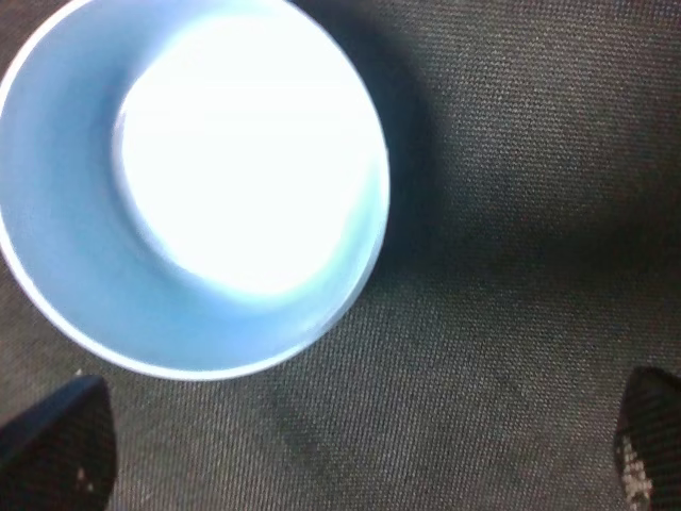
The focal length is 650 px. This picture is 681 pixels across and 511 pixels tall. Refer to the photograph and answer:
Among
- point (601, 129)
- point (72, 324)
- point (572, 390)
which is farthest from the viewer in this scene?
point (572, 390)

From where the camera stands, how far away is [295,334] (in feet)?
0.649

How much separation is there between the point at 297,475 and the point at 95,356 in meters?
0.093

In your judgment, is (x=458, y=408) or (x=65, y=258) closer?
(x=65, y=258)

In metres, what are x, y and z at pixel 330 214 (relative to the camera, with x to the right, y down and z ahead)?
(-0.004, -0.014, 0.236)

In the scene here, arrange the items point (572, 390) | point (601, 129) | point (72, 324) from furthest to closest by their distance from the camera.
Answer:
1. point (572, 390)
2. point (601, 129)
3. point (72, 324)

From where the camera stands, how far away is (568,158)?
229 mm

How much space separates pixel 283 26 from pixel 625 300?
157 mm

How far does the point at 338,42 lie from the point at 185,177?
0.073m

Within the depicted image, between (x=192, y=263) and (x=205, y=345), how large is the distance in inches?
1.72

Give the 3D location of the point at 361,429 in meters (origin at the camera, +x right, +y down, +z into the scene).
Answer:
(0.008, 0.070, 0.258)

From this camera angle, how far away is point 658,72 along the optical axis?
0.723ft

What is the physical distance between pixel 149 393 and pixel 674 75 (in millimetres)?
223

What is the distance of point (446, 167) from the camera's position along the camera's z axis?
0.759ft

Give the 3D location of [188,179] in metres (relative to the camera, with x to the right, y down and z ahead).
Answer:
(-0.055, -0.027, 0.236)

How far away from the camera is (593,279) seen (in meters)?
0.239

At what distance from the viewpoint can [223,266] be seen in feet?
0.795

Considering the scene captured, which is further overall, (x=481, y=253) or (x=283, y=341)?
(x=481, y=253)

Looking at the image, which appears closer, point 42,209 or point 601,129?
point 42,209

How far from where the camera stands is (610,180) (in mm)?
230

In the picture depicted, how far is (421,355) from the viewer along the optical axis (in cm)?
24.9

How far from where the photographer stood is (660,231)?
0.234m

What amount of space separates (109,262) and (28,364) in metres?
0.066
